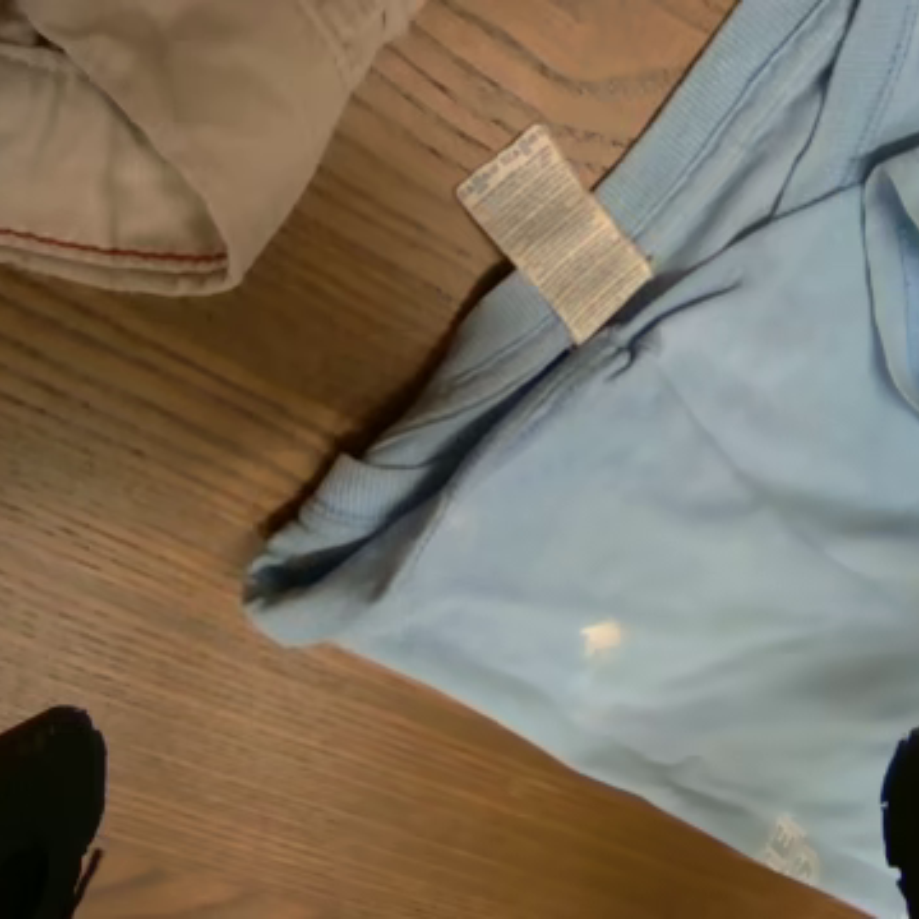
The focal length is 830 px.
Input: in the picture, is the white tag down or up relative to the blue cloth at pixel (892, 496)?
Output: up
Input: The white tag stays where it is. Does the blue cloth at pixel (892, 496) need to be moved left or right to reach it?
Output: left
Input: If the gripper fingers can only open to 4 centimetres, is the white tag too wide to fit between them?
Output: No
